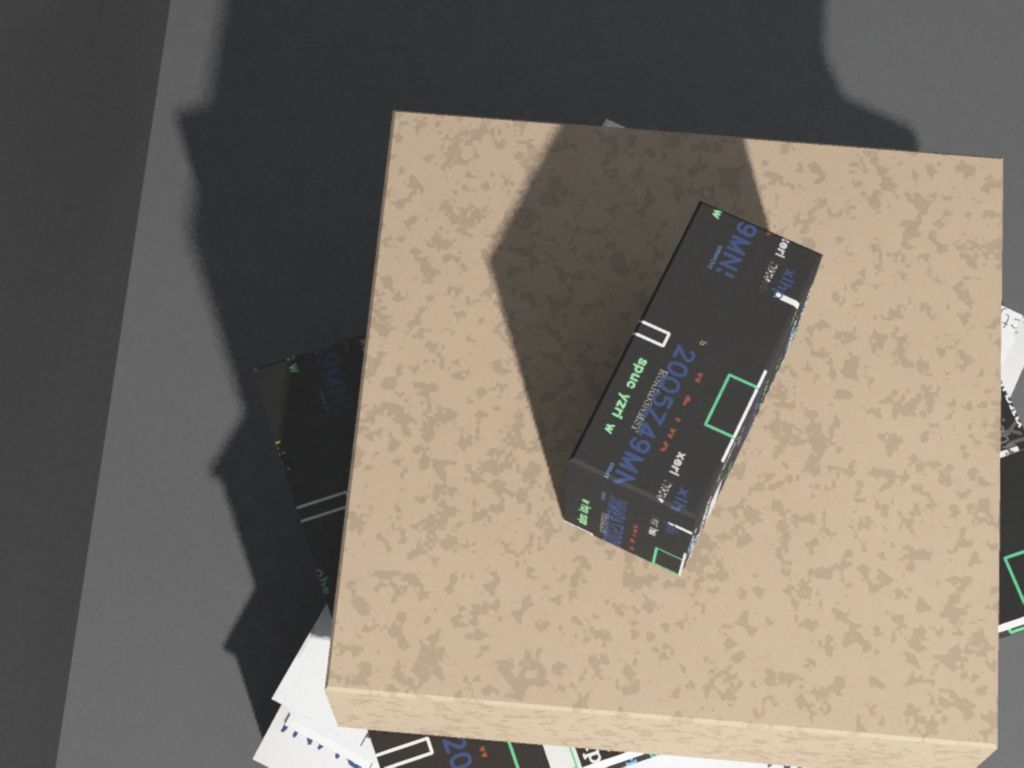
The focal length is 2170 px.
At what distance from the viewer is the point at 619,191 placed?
1.724ft

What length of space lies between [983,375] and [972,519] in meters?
0.036

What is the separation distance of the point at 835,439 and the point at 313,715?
15.0cm

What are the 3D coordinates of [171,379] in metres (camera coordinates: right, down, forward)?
(-0.102, -0.001, 0.649)

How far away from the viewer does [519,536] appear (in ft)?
1.625

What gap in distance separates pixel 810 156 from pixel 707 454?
0.108m

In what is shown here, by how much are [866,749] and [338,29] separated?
0.309 meters

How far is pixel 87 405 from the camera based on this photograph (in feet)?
2.021

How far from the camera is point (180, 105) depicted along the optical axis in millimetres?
681

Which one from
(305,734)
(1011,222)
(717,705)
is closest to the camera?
(717,705)

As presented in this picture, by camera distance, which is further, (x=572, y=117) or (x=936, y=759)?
(x=572, y=117)

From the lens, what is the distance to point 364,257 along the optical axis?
2.175ft

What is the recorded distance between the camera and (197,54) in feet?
2.254

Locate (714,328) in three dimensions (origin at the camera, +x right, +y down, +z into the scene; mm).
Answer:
(43, -12, 463)

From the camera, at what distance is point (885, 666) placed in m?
0.485

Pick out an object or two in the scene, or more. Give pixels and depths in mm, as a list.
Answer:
- box (806, 522): 497 mm

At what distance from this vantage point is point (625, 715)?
0.482m

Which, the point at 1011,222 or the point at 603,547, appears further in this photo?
the point at 1011,222
